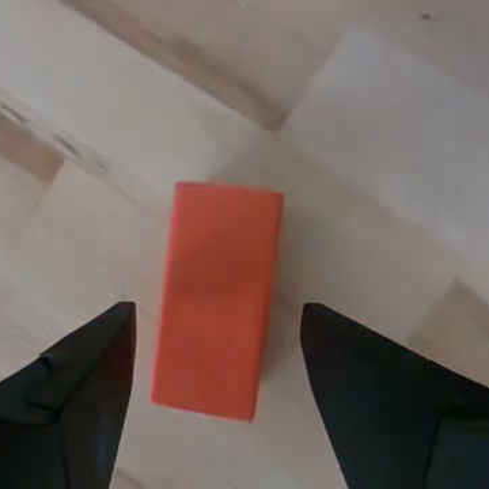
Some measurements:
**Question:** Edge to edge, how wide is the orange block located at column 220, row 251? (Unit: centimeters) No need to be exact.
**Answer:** 3

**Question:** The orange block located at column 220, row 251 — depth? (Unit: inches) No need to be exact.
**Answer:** 4

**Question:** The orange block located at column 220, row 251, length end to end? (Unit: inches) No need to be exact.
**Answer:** 2

